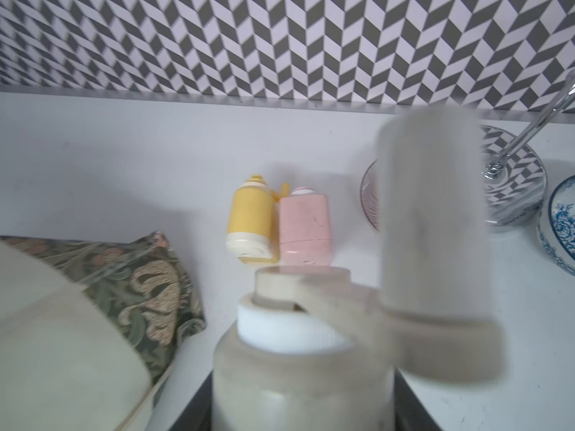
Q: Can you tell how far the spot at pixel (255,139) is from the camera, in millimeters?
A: 398 millimeters.
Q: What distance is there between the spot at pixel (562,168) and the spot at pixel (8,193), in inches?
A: 33 inches.
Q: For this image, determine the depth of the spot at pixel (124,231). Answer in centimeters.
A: 34 centimeters.
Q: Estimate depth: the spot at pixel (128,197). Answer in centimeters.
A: 36 centimeters.
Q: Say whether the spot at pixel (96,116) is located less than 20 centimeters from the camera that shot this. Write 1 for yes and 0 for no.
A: 0
